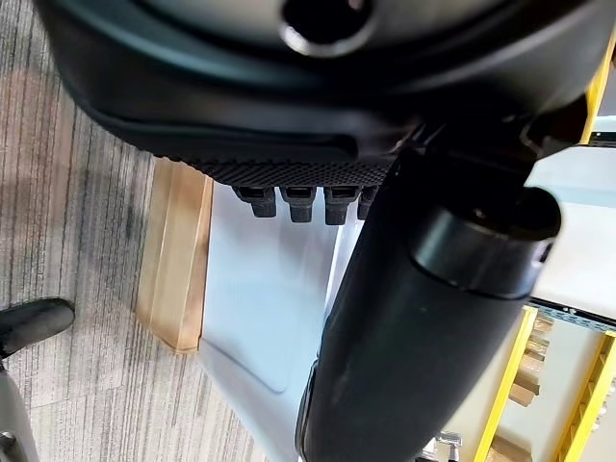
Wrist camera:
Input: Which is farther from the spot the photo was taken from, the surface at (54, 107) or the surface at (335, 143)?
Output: surface at (54, 107)
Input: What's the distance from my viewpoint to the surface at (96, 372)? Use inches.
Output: 22.3
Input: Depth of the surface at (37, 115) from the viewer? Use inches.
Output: 17.0
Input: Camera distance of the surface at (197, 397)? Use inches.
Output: 28.9
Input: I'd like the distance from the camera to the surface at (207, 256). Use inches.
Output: 18.8
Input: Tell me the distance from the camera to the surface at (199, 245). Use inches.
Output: 18.5
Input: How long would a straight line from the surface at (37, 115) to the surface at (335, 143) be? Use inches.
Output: 23.6
